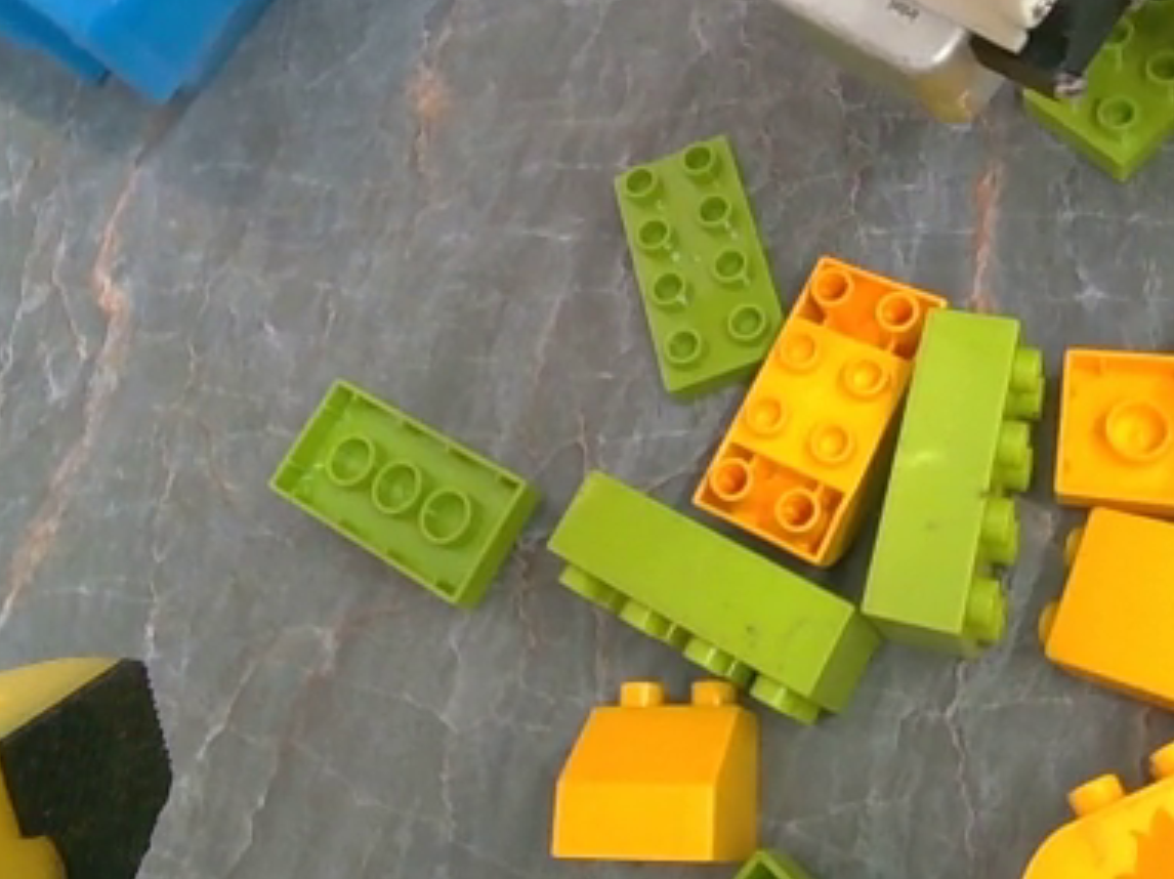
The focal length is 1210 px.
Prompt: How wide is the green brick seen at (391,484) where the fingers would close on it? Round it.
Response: ~3 cm

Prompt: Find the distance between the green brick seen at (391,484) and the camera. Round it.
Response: ~29 cm

